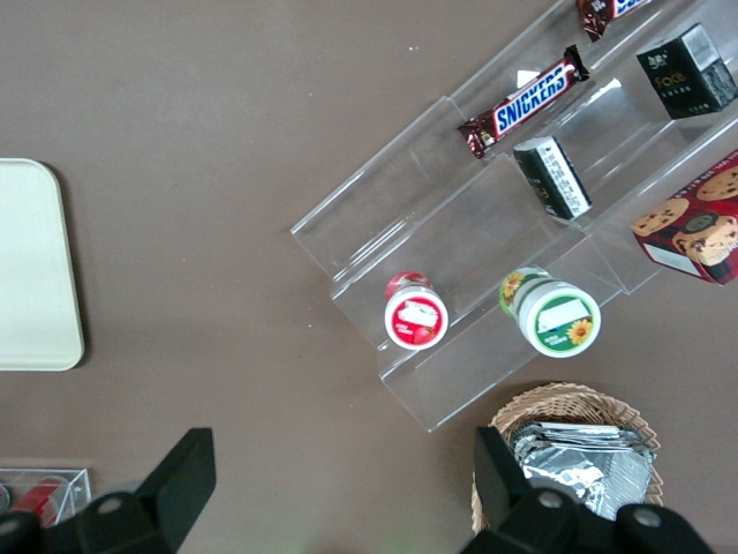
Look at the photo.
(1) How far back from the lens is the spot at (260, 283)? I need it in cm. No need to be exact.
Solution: 55
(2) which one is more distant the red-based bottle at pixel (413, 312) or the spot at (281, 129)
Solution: spot at (281, 129)
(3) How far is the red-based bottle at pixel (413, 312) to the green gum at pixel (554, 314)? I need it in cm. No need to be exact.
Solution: 12
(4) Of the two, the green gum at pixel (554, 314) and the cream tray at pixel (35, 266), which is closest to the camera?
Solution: green gum
